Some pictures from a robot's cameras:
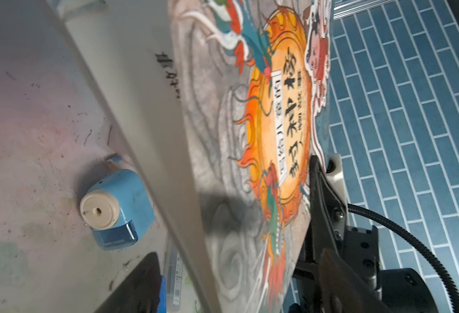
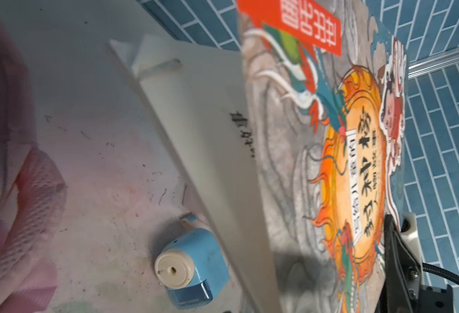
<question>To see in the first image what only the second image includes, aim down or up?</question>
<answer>up</answer>
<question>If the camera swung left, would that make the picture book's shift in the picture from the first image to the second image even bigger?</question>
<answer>yes</answer>
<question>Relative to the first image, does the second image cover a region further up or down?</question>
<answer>up</answer>
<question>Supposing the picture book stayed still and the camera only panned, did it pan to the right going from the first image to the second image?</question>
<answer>no</answer>
